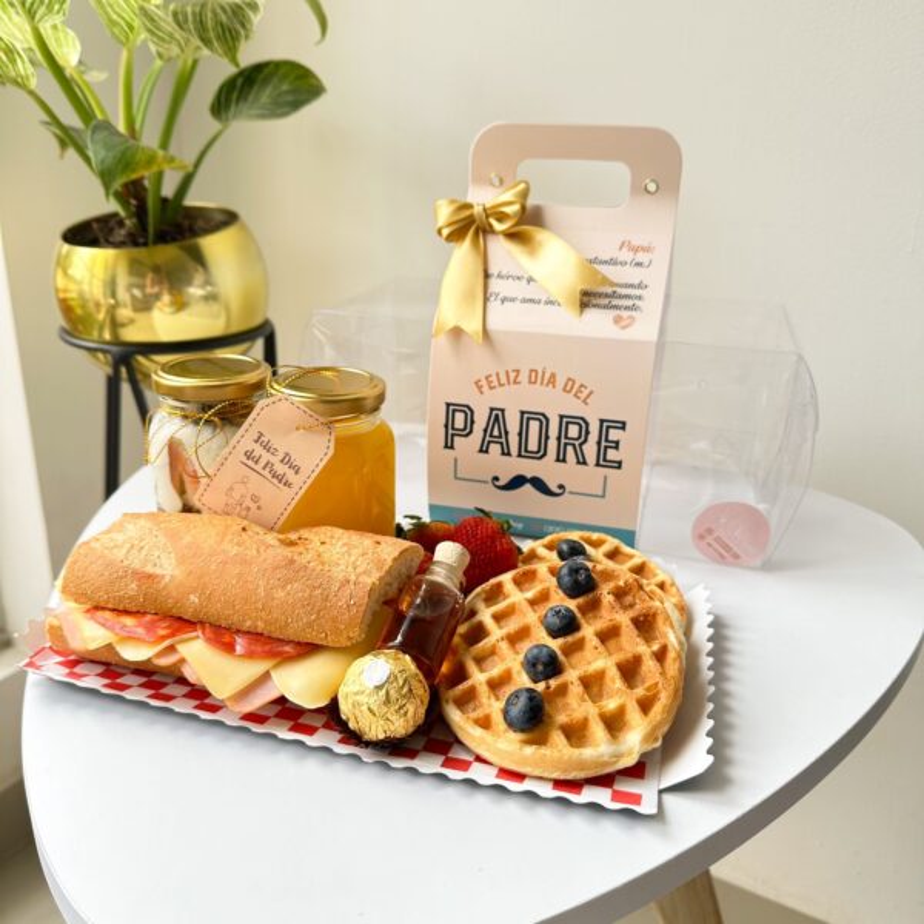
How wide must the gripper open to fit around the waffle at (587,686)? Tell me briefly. Just about 9.2 cm.
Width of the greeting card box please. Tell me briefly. I'd say 10.0 cm.
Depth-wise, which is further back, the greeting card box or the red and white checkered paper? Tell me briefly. The greeting card box is further away.
